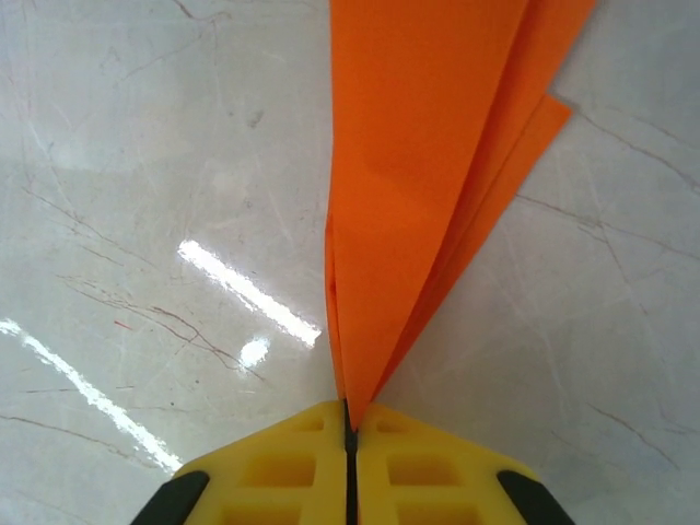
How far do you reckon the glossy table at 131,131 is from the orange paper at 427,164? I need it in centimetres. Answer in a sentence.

The direct distance between the glossy table at 131,131 and the orange paper at 427,164 works out to 6.8 centimetres.

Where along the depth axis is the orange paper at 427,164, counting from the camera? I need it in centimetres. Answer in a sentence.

The orange paper at 427,164 has a depth from the camera of 7.9 centimetres.

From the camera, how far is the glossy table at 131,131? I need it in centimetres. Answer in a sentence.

In camera coordinates, the glossy table at 131,131 has a depth of 9.8 centimetres.

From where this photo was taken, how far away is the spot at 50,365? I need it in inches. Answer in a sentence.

The spot at 50,365 sits 4.4 inches from the camera.

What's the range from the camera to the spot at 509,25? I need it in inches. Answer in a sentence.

Relative to the camera, the spot at 509,25 sits at a depth of 2.9 inches.

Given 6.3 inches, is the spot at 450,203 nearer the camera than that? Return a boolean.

true

